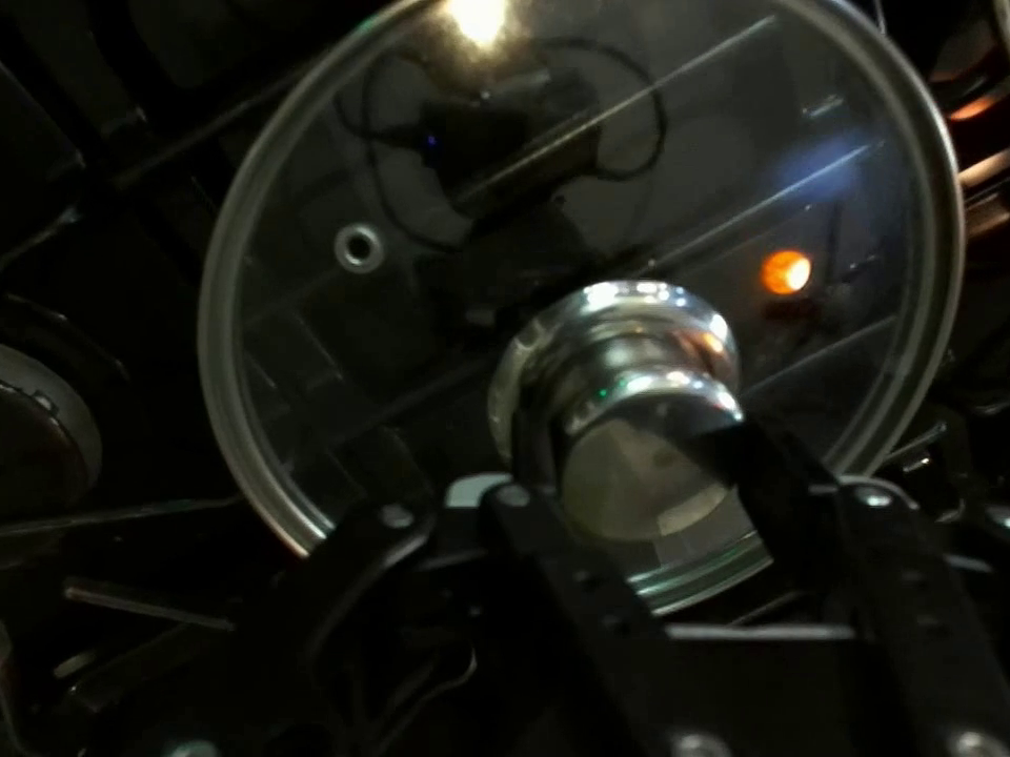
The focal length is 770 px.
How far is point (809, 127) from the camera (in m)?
0.186
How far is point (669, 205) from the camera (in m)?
0.194
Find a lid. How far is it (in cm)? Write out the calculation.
Pixel: (526, 148)
Edges: (202, 298), (958, 190)
Apparent span = √((958 − 202)² + (298 − 190)²) = 764 px
Real span ≈ 18.0 cm
Distance = focal length × real span / apparent span = 770 × 18.0 / 764 = 18.1 cm
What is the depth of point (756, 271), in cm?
20.8
